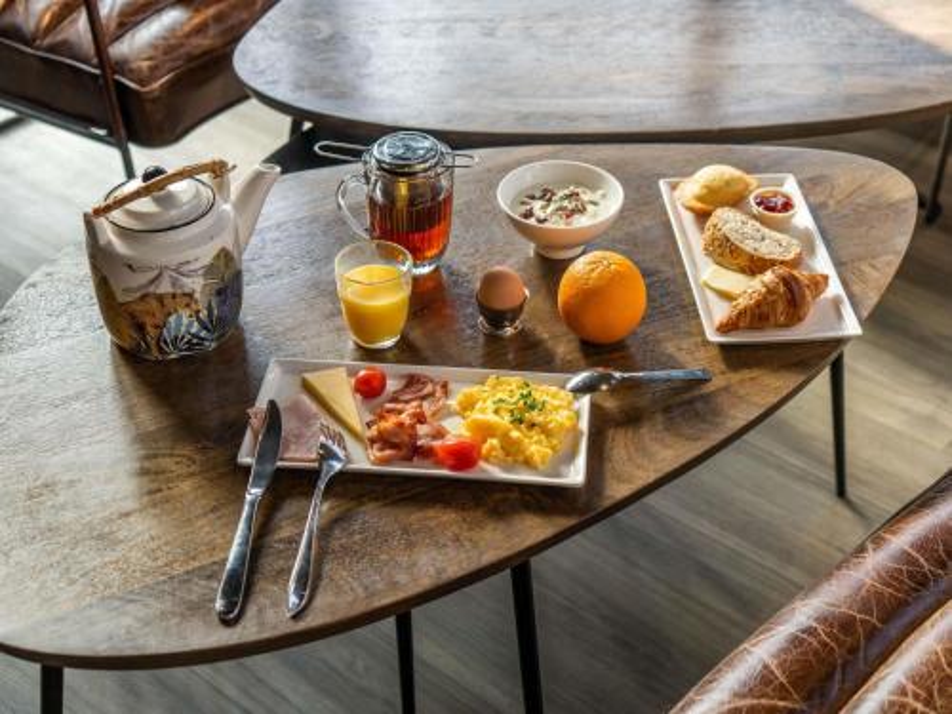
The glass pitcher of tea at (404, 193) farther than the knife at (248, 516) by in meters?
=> 0.23 m
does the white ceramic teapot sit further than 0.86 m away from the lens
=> Yes
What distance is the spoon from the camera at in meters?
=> 1.44 m
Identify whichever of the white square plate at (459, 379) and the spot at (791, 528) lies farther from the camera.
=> The spot at (791, 528)
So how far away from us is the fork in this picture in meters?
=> 1.30 m
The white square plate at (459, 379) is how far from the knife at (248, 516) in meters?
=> 0.25 m
